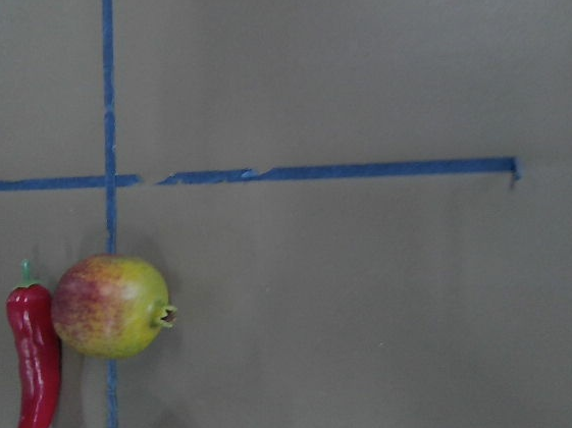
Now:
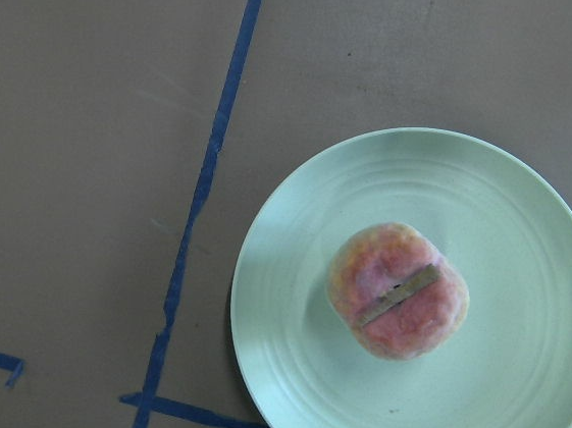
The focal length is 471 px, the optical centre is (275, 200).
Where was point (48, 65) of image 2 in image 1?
out of view
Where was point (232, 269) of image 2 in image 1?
out of view
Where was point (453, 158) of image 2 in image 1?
out of view
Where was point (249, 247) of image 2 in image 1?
out of view
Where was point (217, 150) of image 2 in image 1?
out of view
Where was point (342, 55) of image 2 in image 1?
out of view
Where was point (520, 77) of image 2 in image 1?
out of view
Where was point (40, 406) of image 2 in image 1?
[551, 197]
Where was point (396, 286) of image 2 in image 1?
out of view
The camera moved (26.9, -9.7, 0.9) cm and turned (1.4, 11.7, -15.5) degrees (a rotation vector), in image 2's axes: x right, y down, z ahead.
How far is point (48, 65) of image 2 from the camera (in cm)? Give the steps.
Match in image 1: out of view, so can't triangulate
Depth by eye: about 34.8 cm
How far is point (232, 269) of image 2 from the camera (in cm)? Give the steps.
Match in image 1: out of view, so can't triangulate
Depth by eye: about 32.7 cm
